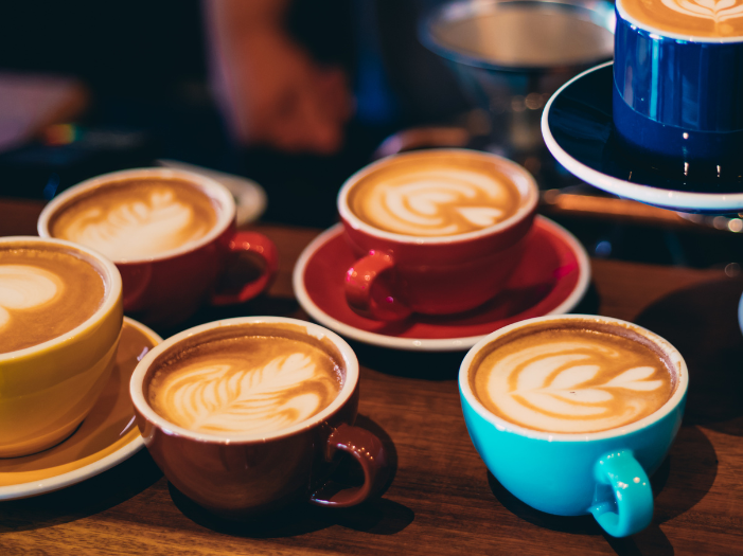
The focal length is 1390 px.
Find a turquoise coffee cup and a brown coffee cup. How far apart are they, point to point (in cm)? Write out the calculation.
Turquoise coffee cup: at (579, 456), depth ≈ 56.6 cm
Brown coffee cup: at (262, 451), depth ≈ 57.1 cm
Difference in the image plane ≈ 13.0 cm
Depth difference = 57.1 - 56.6 = 0.5 cm
Straight-line distance = √(difference in the image plane² + depth difference²) = √(13.0² + 0.5²) = 13.0 cm
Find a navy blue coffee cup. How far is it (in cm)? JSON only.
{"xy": [722, 68], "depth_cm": 57.7}
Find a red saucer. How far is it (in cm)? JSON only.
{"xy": [517, 301], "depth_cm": 74.3}
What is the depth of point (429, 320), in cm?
72.3
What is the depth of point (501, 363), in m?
0.628
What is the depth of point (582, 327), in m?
0.648
